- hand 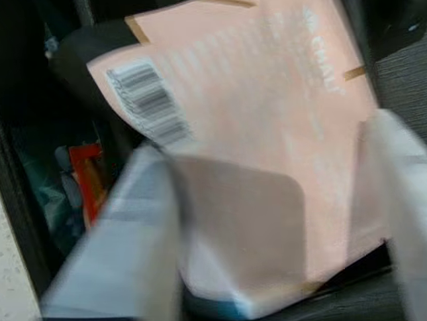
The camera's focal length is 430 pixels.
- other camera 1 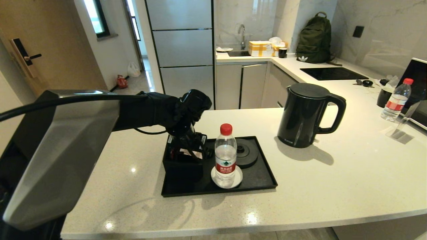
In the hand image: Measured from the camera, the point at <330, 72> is 13.8 cm away.
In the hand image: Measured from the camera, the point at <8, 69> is 14.2 cm away.
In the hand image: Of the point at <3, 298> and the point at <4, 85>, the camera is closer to the point at <4, 85>.
